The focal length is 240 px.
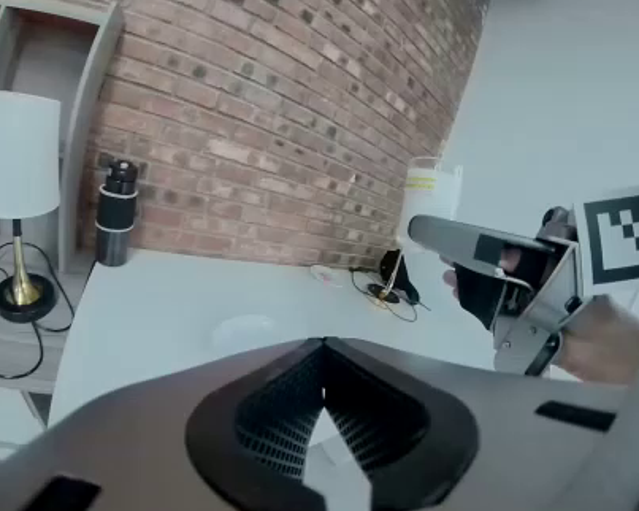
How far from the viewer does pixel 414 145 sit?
1.010 meters

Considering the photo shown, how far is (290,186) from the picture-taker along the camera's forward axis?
79.1 cm

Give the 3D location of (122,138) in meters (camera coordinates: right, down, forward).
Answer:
(-0.504, -0.281, 0.465)

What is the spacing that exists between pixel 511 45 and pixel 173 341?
74.62 inches

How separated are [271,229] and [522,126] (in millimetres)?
1257

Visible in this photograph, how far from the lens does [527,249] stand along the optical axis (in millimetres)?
143

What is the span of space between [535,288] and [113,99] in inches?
32.40

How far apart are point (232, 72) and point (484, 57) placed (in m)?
1.378

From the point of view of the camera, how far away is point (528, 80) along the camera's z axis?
2.529 feet

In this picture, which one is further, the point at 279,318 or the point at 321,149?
the point at 321,149

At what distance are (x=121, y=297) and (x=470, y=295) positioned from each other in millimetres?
625

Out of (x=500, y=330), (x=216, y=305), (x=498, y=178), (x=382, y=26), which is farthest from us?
(x=498, y=178)

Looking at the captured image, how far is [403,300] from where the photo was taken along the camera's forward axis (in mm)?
1040

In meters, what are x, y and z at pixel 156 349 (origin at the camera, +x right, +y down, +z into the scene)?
(-0.297, 0.180, 0.386)

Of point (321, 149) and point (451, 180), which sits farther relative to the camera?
point (321, 149)

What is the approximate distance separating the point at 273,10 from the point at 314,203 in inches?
25.61

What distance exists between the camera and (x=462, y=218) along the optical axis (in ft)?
3.601

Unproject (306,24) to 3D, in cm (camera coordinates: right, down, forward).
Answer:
(-4.1, -69.0, 52.9)

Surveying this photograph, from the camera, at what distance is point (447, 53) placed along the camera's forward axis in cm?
84.1

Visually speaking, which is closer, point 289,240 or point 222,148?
point 222,148

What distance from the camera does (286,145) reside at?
70.7cm

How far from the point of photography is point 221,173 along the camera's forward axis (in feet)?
2.126

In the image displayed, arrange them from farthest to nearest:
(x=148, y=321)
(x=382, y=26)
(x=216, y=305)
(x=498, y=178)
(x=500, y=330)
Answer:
(x=498, y=178)
(x=382, y=26)
(x=216, y=305)
(x=148, y=321)
(x=500, y=330)
